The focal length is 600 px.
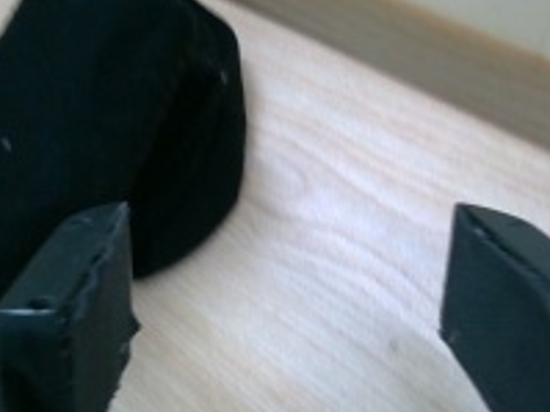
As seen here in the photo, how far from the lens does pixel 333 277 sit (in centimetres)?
15.9

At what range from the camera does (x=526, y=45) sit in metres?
0.168

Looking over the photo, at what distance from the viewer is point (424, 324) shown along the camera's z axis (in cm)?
15.1

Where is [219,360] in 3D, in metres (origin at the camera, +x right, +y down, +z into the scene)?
(-0.015, 0.040, 0.155)

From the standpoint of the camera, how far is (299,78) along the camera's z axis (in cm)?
18.4

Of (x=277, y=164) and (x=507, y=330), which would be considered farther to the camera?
(x=277, y=164)

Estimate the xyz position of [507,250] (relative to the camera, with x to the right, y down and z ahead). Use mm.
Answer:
(32, 6, 86)

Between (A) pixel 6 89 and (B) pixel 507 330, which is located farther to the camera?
(A) pixel 6 89

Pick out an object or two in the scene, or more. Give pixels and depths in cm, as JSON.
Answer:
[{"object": "cloth", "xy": [81, 136], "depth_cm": 12.8}]

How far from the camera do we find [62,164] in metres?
0.124

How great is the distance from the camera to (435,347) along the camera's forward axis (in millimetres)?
148

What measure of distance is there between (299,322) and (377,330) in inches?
0.77

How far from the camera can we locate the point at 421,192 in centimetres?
16.4

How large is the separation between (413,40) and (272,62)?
0.140 feet

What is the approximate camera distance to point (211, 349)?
156 millimetres

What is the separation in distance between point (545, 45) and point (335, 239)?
75mm

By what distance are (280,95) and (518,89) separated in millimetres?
67

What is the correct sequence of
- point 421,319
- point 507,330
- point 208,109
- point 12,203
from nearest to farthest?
point 507,330
point 12,203
point 421,319
point 208,109
